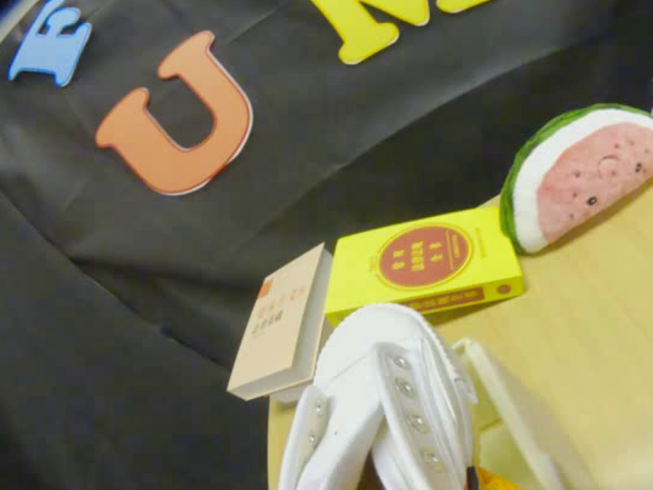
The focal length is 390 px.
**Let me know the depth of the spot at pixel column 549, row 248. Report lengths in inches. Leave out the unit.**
19

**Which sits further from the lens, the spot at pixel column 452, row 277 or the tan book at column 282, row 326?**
tan book at column 282, row 326

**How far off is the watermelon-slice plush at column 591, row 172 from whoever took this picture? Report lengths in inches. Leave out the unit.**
16

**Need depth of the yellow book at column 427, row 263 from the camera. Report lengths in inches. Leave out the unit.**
19

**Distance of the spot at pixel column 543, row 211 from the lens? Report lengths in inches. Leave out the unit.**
17

